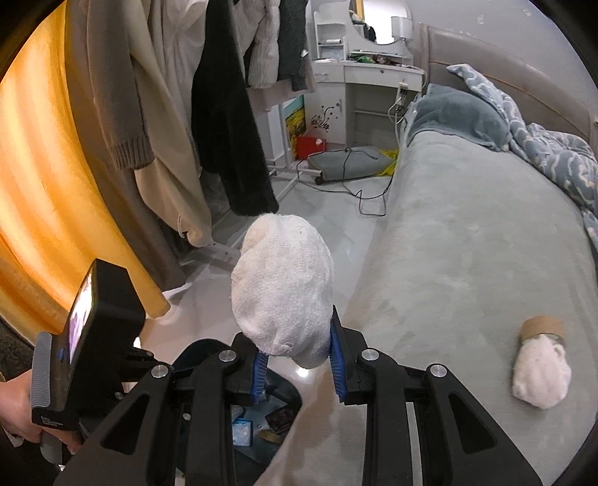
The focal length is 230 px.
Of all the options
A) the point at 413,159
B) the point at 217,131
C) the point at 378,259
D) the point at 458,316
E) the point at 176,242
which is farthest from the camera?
the point at 176,242

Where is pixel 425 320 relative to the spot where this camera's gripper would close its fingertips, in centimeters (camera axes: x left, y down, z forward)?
(-11.0, 2.3, 4.4)

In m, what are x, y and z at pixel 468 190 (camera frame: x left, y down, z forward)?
(-0.297, -0.108, 0.312)

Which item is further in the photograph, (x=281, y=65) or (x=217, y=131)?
(x=281, y=65)

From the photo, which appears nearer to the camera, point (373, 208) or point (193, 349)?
point (193, 349)

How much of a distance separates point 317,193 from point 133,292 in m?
1.100

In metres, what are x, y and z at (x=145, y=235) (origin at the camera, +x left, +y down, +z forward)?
(0.448, -0.049, 0.566)

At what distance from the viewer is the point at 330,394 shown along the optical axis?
0.542 feet

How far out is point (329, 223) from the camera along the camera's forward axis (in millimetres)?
957

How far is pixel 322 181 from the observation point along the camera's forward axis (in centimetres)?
118.8

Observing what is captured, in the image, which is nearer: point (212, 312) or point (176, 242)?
point (212, 312)

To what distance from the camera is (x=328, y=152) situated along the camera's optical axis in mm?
1261

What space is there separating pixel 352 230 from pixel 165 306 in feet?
2.486

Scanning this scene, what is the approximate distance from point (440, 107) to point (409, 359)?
0.897 m

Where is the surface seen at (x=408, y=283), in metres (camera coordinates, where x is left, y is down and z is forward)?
(-0.111, 0.032, 0.213)

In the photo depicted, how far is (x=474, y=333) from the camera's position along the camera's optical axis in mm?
149

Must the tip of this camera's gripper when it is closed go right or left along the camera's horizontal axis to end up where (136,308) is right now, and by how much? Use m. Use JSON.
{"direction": "left", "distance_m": 0.078}

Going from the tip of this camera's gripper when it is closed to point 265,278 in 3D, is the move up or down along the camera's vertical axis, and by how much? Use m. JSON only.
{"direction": "up", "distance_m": 0.027}

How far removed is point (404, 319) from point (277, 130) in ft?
4.006

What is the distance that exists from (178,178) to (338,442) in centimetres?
50.8

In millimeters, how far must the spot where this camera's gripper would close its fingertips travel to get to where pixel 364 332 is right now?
100

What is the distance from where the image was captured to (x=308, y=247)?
92mm

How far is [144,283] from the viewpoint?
57.5 cm

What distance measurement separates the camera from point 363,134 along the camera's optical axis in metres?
1.541

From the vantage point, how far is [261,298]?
79 millimetres

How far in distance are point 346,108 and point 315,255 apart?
1.528 meters

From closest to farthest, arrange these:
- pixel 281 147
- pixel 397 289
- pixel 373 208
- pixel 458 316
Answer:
pixel 458 316 → pixel 397 289 → pixel 373 208 → pixel 281 147
